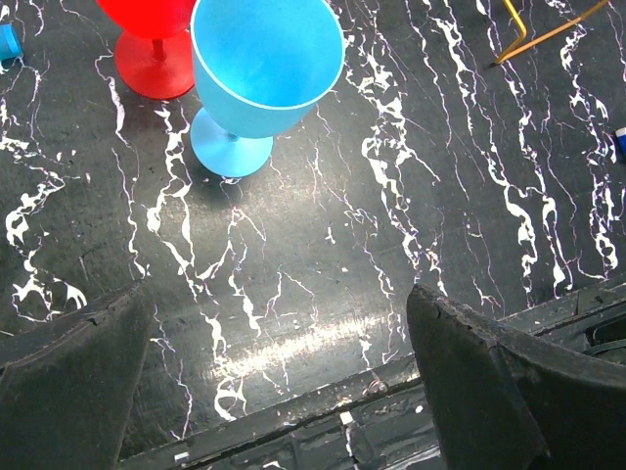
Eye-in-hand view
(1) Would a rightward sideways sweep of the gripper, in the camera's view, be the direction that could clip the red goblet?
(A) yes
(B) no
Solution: B
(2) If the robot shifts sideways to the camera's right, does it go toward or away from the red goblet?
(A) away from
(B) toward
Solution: A
